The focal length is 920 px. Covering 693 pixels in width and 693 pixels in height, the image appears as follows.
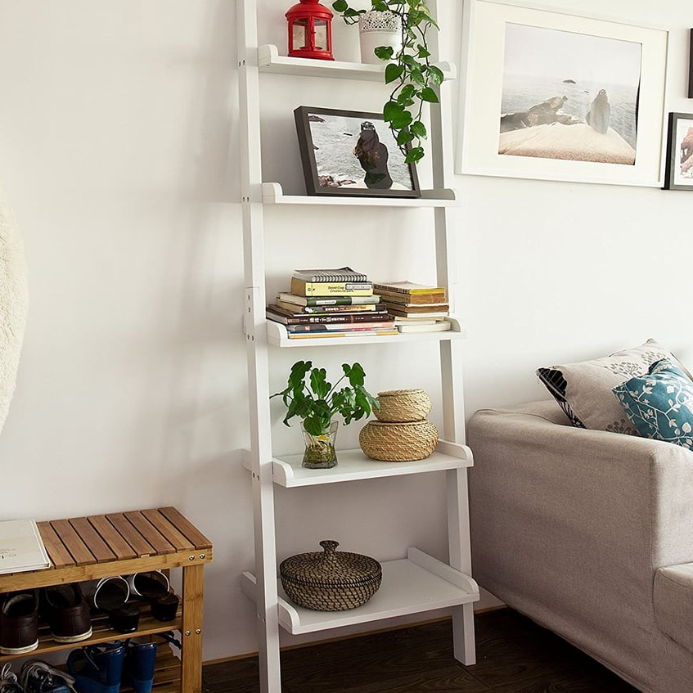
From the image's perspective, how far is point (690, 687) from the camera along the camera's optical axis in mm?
1934

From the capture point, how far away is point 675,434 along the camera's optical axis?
2.19m

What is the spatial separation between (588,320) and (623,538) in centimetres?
99

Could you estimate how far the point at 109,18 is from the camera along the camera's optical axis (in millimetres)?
2221

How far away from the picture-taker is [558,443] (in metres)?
2.28

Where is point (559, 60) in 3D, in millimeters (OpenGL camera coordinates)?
(643, 865, -2756)

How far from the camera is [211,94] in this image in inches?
92.4

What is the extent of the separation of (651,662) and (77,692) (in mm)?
1273

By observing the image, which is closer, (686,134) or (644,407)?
(644,407)

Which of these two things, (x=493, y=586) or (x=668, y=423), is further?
(x=493, y=586)

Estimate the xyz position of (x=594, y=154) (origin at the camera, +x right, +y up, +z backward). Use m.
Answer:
(0.77, 0.60, -2.85)

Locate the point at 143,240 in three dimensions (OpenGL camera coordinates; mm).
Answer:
(-506, 263, -2308)

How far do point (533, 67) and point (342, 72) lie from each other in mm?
671

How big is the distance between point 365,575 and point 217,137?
117cm

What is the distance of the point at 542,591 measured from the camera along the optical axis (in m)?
2.39

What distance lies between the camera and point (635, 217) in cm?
296

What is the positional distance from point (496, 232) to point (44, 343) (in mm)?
1313

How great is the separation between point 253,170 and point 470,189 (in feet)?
2.38

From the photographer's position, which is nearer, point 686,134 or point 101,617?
point 101,617

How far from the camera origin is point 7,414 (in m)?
2.11

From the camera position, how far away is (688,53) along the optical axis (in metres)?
3.00
